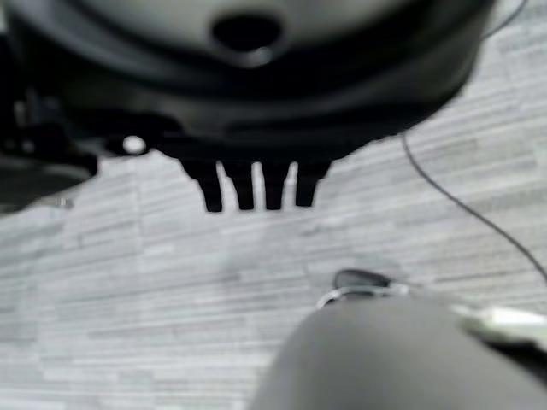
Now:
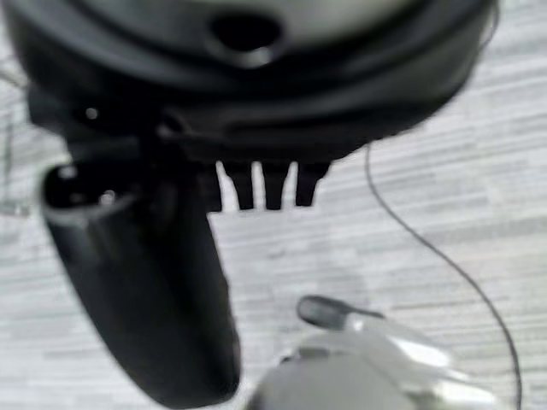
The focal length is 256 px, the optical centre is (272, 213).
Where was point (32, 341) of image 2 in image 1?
[78, 323]
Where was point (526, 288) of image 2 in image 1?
out of view
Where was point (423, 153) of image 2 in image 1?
[464, 118]
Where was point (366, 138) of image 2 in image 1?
on the gripper
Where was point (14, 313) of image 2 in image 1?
[61, 298]
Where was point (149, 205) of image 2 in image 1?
moved
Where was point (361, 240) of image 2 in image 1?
[400, 211]
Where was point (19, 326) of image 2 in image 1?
[65, 310]
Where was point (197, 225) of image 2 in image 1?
on the gripper
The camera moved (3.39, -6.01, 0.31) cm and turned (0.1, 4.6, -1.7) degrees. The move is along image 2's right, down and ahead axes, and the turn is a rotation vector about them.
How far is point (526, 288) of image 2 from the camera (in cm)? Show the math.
In image 1: out of view, so can't triangulate
Estimated depth ~ 54.8 cm
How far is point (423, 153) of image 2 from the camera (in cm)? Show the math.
In image 1: (464, 118)
Lens distortion: small
Corrected for the turn = (464, 118) rotated by (-0.1, -4.6, 1.7) degrees = (436, 129)
Disparity in y = 129 - 153 = -24 px
Pixels from centre = 129 - 213 = -84 px
Depth = (focal length * move down - pixels from centre * move ahead) / disparity = (256 * (-6.01) - (-84) * 0.31) / (-24) = (-1538.56 - (-26.04)) / (-24) = -1512.52 / (-24) = 63.0 cm
